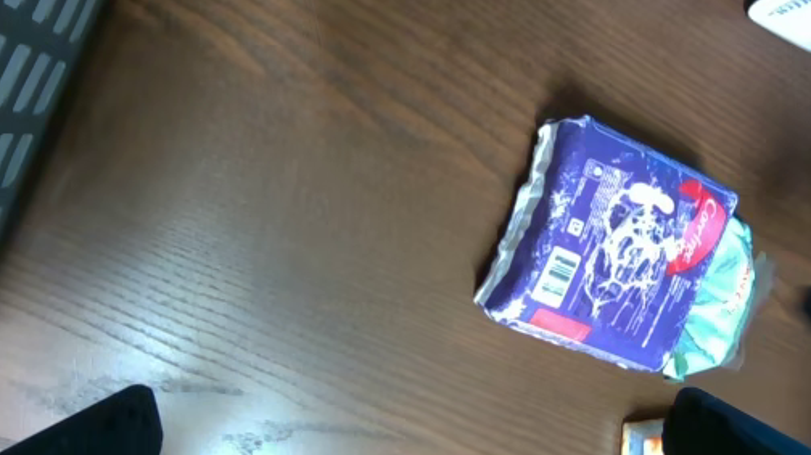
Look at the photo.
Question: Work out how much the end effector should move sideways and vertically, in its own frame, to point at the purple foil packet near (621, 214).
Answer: The gripper should go 12.2 cm to the right and 5.0 cm down.

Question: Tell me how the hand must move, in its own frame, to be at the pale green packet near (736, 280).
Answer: The TCP reaches the pale green packet near (736, 280) after a tool-frame translation of 22.2 cm to the right, 11.2 cm down and 23.2 cm forward.

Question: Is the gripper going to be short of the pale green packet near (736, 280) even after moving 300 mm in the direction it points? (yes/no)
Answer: no

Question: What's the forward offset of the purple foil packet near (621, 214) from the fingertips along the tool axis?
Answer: 20.4 cm.

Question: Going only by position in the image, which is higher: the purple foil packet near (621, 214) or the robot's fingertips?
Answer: The purple foil packet near (621, 214) is higher in the image.

